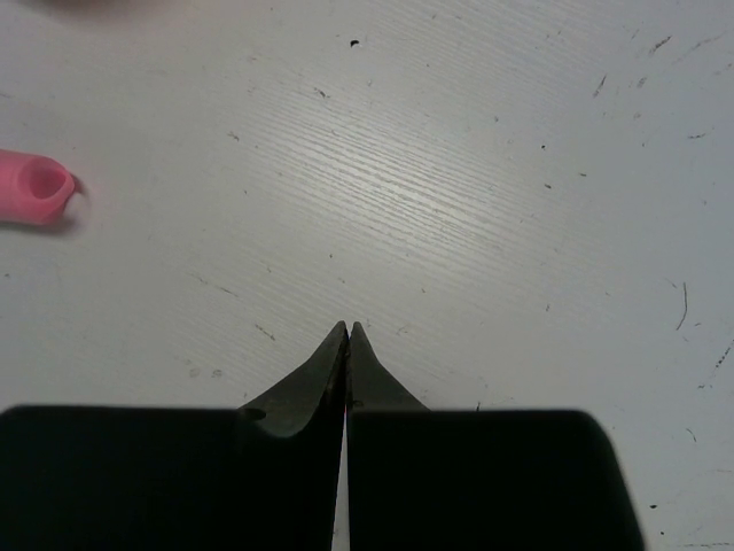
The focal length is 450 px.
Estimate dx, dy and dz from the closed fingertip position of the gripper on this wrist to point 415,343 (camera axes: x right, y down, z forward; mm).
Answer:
(36, 21, 126)

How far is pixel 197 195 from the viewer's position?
286 millimetres

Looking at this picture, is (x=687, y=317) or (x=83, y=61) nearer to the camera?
(x=687, y=317)

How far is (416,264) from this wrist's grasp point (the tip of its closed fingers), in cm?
13.4

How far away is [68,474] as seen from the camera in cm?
3.1

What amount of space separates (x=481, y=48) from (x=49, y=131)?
28.4cm

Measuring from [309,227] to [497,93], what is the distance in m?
0.14

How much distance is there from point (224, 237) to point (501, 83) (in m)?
0.20

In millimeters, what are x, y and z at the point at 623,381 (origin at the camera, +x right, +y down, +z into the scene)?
(153, 59, 266)

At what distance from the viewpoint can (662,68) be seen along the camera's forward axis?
268mm

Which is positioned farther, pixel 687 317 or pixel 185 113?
pixel 185 113

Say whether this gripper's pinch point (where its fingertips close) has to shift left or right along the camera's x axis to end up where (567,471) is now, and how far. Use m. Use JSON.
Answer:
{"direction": "right", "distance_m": 0.020}

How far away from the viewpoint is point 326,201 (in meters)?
0.28

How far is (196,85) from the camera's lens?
0.29 metres

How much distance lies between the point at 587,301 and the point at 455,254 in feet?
0.27

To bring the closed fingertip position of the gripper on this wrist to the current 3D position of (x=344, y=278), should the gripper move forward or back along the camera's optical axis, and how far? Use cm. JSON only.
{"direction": "forward", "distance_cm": 12.9}

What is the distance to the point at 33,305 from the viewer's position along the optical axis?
0.29m

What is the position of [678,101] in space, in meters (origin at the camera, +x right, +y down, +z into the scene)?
(0.187, -0.109, 0.267)

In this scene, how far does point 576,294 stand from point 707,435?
112mm

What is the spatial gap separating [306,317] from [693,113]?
264 mm

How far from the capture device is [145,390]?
286 mm

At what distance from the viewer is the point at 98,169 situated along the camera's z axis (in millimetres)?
291

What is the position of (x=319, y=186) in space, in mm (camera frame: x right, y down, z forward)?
(-30, -60, 281)

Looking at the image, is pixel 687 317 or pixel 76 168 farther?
pixel 76 168

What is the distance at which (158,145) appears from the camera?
0.946 ft
